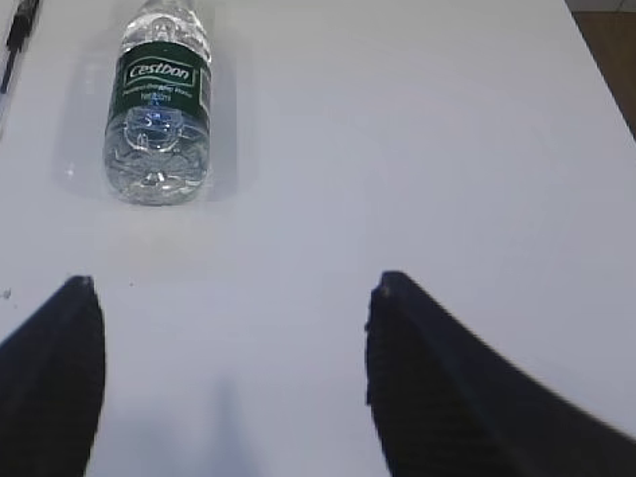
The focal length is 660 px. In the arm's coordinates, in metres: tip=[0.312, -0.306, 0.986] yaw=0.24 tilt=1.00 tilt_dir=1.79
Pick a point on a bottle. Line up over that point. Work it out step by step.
Bottle: at (163, 93)
Where the gripper would land: (210, 468)
Error right in the picture ≈ -0.028 m
Error up in the picture ≈ 0.187 m
Picture right, in the arm's axes = (cos(yaw), sin(yaw)) = (cos(0.24), sin(0.24)) = (0.971, 0.238)
Picture up, in the arm's axes = (-sin(yaw), cos(yaw)) = (-0.238, 0.971)
Move = error right × picture right + error up × picture up = -0.028 × (0.971, 0.238) + 0.187 × (-0.238, 0.971) = (-0.072, 0.175) m
Target = tip + move = (0.312, -0.306) + (-0.072, 0.175) = (0.240, -0.131) m
Distance to move = √((-0.072)² + 0.175²) = 0.189 m
Lined up already (within 0.02 m)? 0.189 ≥ 0.02, so no
